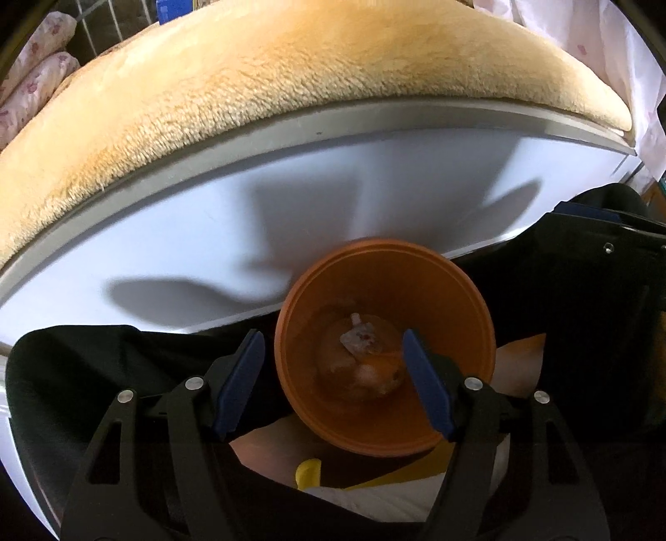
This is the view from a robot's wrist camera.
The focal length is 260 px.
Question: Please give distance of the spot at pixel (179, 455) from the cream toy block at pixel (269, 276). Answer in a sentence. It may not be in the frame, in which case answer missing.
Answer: missing

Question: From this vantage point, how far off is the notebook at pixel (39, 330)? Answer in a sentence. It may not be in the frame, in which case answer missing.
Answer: missing

